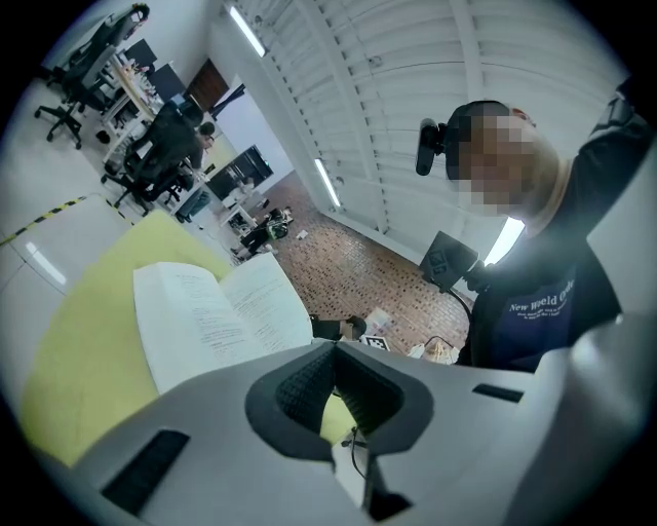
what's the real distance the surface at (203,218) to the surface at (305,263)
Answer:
252 centimetres
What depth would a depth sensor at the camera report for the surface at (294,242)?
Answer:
430 centimetres
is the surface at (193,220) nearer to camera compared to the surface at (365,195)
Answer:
Yes
